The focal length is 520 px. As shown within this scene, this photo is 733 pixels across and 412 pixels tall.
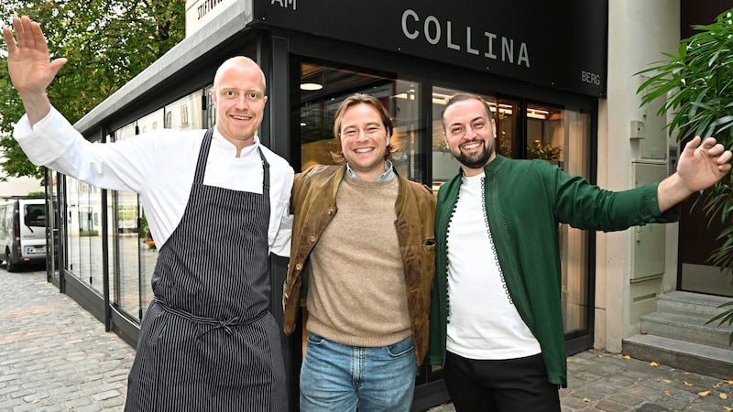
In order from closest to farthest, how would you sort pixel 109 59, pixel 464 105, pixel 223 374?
1. pixel 223 374
2. pixel 464 105
3. pixel 109 59

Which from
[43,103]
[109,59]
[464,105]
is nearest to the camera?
[43,103]

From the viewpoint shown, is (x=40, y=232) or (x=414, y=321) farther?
(x=40, y=232)

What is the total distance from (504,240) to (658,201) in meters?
0.55

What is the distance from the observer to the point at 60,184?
10242 millimetres

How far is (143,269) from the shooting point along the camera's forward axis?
5.97 meters

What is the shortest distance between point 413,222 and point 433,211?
0.18 metres

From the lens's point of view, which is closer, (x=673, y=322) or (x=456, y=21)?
(x=456, y=21)

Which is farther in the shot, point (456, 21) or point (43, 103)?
point (456, 21)

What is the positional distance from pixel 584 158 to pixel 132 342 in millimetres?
5652

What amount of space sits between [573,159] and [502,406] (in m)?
4.26

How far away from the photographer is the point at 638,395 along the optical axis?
14.8 ft

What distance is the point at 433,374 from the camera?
433cm

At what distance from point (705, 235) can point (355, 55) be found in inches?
197

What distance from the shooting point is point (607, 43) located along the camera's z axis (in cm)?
567

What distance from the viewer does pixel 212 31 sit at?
3422 millimetres

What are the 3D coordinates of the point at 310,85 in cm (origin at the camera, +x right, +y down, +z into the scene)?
(-37, -79, 343)

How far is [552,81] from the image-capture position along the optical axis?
501 centimetres

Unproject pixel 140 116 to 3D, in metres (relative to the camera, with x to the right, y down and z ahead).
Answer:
(-2.48, -0.98, 5.75)

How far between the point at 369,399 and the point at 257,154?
114 cm

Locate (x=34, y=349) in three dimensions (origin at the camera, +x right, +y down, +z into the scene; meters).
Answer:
(-3.98, 1.72, 6.28)

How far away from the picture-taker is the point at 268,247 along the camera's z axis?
2035 mm

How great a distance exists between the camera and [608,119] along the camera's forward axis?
227 inches
